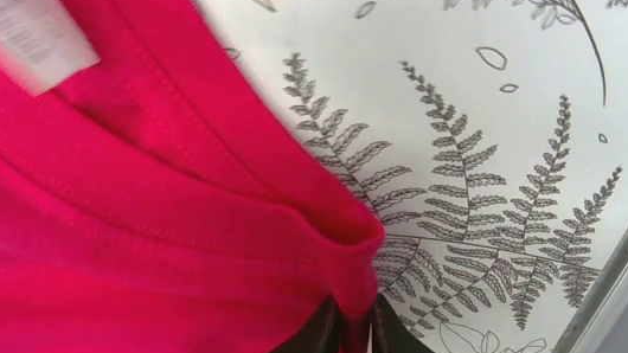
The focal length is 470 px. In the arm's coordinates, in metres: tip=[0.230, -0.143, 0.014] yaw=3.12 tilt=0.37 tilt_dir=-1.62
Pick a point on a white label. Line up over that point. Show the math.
White label: pixel (32, 25)
Spot straight below the gripper: (354, 303)
Offset right in the picture ≈ -0.070 m
Offset up in the picture ≈ 0.083 m
Picture right, in the arm's axes = (cos(yaw), sin(yaw)) = (cos(3.12), sin(3.12)) = (-1.000, 0.022)
Picture up, in the arm's axes = (-sin(yaw), cos(yaw)) = (-0.022, -1.000)
Move = offset right * picture right + offset up * picture up = -0.070 * (-1.000, 0.022) + 0.083 * (-0.022, -1.000) = (0.068, -0.085) m
New position = tip + move = (0.230, -0.143) + (0.068, -0.085) = (0.298, -0.228) m
Distance to move = sqrt(0.068^2 + (-0.085)^2) = 0.109 m
Lined up already (within 0.02 m)? 0.109 >= 0.02, so no
